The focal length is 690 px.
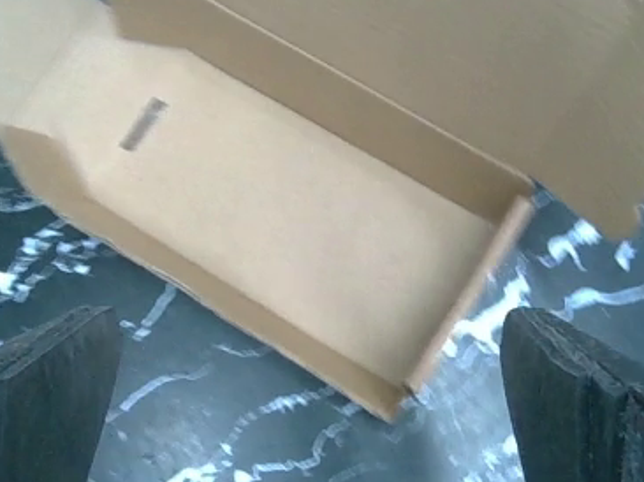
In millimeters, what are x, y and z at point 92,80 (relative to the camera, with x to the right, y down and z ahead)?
(-115, -81, 351)

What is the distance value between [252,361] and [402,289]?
7.6 centimetres

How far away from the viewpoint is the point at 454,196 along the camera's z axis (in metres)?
0.321

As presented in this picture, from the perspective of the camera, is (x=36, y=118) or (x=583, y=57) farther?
(x=36, y=118)

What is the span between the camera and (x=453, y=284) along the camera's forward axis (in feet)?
1.039

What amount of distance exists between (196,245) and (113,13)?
0.125 meters

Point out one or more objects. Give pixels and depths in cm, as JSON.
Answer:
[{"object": "open-topped paper box", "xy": [307, 194], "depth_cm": 33.1}]

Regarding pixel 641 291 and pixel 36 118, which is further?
pixel 36 118

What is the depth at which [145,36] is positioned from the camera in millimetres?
350

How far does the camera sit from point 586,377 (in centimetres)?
10.2

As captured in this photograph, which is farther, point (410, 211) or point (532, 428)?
point (410, 211)

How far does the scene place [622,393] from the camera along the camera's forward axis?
0.092 metres

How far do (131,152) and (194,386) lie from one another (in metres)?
0.118

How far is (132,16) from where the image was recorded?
0.340 m

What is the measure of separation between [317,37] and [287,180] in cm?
7.4

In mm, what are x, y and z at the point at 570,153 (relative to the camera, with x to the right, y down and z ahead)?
(89, -31, 245)

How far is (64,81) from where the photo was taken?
35.2 cm

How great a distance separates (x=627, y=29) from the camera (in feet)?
0.672
